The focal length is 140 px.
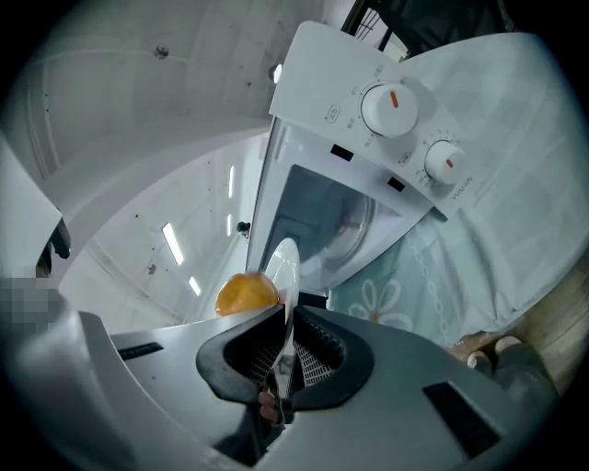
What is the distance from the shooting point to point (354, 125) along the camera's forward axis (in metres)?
0.078

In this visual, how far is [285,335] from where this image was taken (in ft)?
0.325

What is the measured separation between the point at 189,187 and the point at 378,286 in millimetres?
3924

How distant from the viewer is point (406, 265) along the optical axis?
0.178 meters

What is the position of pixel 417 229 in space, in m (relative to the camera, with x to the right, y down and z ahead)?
(0.190, -0.010, 0.172)

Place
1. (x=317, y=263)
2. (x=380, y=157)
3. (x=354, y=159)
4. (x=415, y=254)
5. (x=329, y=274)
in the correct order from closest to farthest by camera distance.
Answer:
(x=380, y=157) → (x=354, y=159) → (x=415, y=254) → (x=329, y=274) → (x=317, y=263)

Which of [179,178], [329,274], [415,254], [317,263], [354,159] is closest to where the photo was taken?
[354,159]

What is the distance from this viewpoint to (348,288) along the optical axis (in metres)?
0.300

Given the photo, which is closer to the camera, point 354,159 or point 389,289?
point 354,159

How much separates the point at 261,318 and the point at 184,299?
530.5 cm

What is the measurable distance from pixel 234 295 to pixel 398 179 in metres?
0.211

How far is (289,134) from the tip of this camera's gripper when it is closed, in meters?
0.150

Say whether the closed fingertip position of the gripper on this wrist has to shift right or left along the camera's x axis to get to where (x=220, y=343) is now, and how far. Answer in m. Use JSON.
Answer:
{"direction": "left", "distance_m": 0.028}

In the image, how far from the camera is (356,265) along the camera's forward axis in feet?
0.847

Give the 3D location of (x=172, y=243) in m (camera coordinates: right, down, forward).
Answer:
(-2.269, 0.135, 2.059)

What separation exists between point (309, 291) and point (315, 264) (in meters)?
0.084

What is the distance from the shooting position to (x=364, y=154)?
9.3 centimetres

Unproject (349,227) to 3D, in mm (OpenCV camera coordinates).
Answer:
(123, -19, 299)

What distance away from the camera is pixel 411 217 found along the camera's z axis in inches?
6.37

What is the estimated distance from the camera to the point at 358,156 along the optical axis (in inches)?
4.74

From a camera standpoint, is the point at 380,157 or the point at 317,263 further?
the point at 317,263

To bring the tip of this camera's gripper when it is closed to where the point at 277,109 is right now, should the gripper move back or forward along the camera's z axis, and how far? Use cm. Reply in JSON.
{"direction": "back", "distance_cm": 2.9}

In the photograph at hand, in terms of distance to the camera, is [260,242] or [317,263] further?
[317,263]

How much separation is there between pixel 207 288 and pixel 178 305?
3.944ft

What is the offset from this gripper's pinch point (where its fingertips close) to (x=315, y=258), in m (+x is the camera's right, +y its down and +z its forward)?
(0.068, 0.014, 0.304)

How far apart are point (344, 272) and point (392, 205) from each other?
0.174 metres

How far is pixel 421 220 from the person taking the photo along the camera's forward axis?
168 mm
